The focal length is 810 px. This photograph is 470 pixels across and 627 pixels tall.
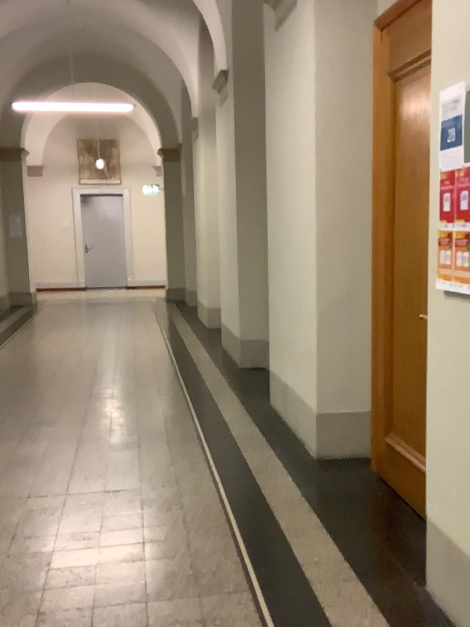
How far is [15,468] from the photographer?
190 inches

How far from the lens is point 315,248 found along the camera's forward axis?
4.89m

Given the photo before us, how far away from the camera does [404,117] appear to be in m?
3.98

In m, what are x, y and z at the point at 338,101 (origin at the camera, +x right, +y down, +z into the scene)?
(0.61, -1.24, 4.78)

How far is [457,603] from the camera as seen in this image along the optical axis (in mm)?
2790

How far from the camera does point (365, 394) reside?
4.82 metres

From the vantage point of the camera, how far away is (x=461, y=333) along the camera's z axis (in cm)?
276

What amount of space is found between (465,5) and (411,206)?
58.1 inches

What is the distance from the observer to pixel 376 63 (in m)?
4.33

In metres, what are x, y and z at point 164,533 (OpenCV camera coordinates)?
(-0.32, 1.02, 3.77)

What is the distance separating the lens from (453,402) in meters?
2.84

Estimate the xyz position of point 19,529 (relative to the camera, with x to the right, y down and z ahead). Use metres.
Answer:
(-1.02, 1.02, 3.86)

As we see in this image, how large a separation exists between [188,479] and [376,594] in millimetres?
1696

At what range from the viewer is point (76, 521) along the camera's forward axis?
3938mm
